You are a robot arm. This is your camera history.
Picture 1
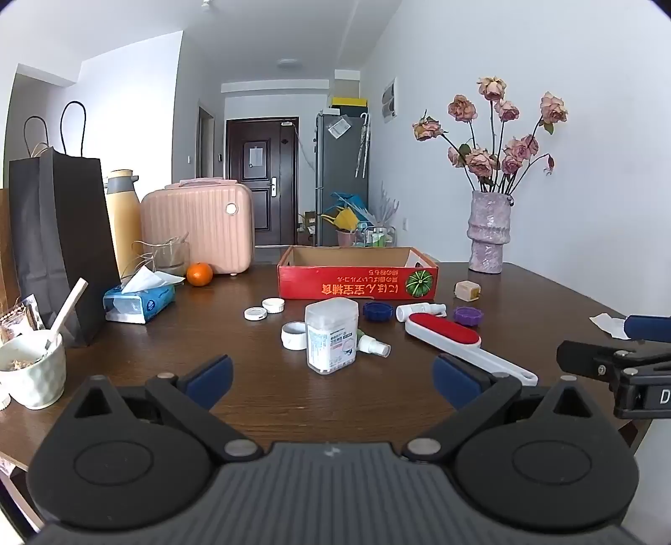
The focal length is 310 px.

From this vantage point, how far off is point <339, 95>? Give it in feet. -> 11.6 ft
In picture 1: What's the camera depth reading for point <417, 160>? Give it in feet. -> 6.2 ft
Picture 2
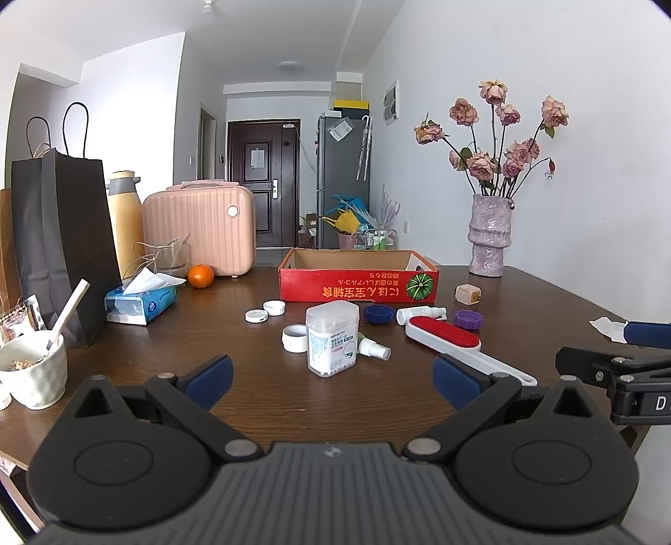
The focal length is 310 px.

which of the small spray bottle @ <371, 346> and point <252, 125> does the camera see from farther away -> Point <252, 125>
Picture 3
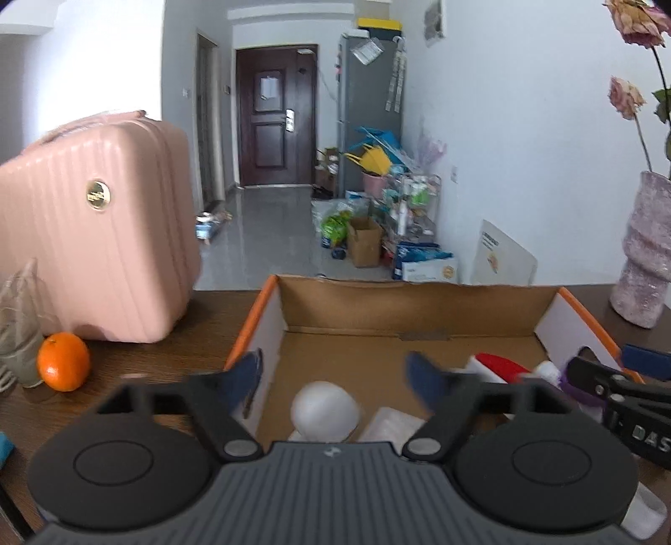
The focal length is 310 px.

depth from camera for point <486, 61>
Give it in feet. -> 3.4 ft
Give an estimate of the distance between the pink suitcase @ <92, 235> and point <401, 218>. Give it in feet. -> 5.8 ft
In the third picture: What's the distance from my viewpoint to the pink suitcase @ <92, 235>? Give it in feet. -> 0.7 ft
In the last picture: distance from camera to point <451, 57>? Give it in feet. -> 4.5 ft
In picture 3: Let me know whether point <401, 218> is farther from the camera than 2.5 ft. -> Yes
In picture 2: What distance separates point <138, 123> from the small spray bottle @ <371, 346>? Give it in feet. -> 10.4 ft
